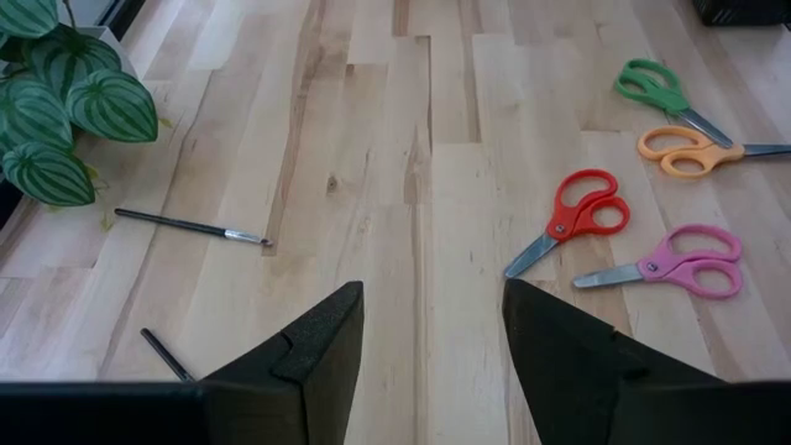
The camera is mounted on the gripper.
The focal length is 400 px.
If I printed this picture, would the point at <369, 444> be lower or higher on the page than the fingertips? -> lower
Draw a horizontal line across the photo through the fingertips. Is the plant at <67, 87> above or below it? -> above
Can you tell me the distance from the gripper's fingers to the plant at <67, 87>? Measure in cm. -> 35.6 centimetres
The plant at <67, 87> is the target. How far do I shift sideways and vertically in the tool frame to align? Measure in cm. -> left by 26.8 centimetres and up by 5.2 centimetres
